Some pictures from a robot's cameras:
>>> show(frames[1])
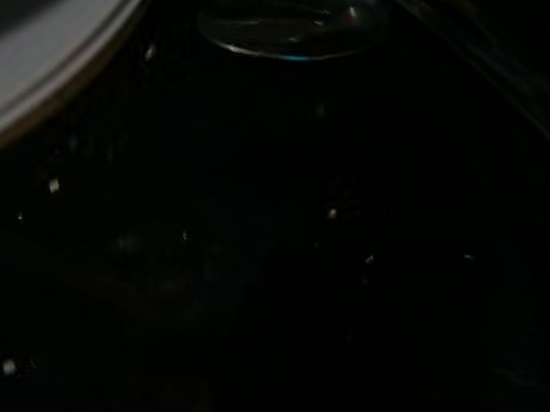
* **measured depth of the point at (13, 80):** 15.1cm
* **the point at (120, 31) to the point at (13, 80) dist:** 4.5cm
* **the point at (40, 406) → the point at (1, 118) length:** 10.4cm
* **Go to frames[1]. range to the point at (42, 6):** 15.8cm
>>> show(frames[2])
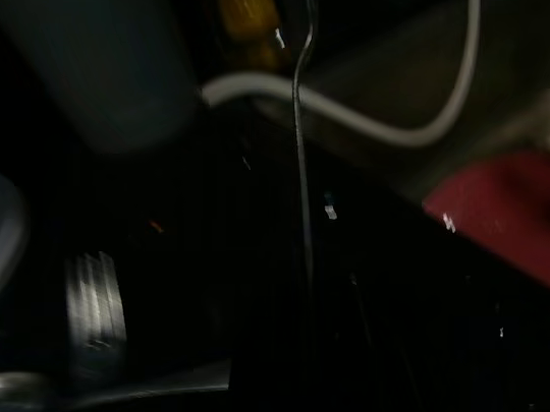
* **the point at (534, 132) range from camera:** 57.7cm
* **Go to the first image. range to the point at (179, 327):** 9.8cm
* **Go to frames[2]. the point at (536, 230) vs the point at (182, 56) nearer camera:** The point at (182, 56)
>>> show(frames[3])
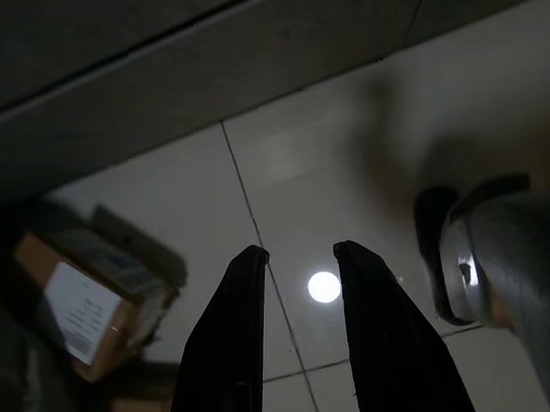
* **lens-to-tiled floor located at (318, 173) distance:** 67.4cm
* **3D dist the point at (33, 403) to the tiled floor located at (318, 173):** 50.0cm
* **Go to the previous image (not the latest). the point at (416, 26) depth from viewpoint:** 44.4cm
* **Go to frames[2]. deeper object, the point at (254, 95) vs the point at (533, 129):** The point at (533, 129)
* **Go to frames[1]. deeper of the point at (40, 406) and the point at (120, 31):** The point at (120, 31)
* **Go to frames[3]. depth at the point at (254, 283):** 8.7cm
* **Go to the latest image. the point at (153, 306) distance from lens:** 61.1cm
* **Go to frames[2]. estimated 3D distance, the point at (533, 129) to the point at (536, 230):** 24.5cm
